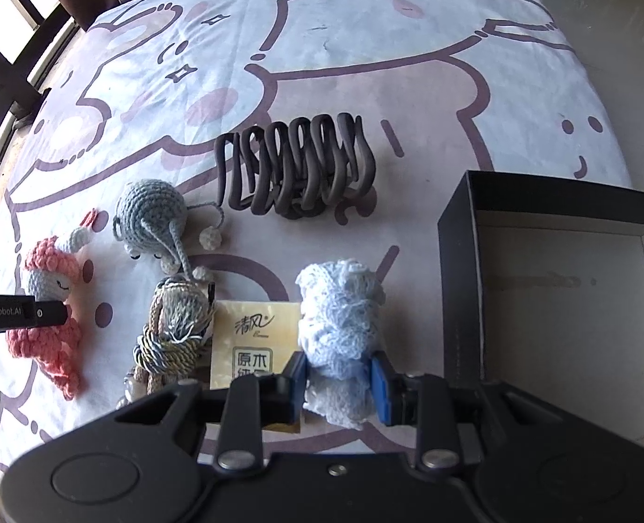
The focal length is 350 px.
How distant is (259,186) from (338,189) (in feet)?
0.145

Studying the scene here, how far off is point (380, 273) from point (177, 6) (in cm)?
42.3

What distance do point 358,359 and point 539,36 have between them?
39.0 cm

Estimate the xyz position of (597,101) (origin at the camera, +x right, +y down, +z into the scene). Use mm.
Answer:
(275, -170, 243)

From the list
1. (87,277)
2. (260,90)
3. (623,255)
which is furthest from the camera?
(260,90)

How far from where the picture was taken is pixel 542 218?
192mm

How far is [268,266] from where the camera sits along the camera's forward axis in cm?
22.2

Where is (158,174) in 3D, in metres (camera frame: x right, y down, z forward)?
(-0.131, -0.071, 0.253)

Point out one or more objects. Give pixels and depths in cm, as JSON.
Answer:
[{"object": "open black box", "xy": [568, 290], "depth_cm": 19.3}, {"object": "tissue packet", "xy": [253, 337], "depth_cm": 18.5}, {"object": "tassel", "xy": [170, 328], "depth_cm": 16.3}, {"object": "grey crochet doll", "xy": [149, 216], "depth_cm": 19.3}]

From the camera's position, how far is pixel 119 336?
220 millimetres

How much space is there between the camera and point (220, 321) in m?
0.191

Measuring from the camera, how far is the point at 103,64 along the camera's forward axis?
0.319 meters

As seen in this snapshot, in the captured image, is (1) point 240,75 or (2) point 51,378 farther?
(1) point 240,75

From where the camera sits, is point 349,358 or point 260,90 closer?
point 349,358

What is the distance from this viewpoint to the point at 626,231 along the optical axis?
19.2cm

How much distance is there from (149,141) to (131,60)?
0.503 feet

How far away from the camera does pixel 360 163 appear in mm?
191

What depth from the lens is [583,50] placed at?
29.0 cm
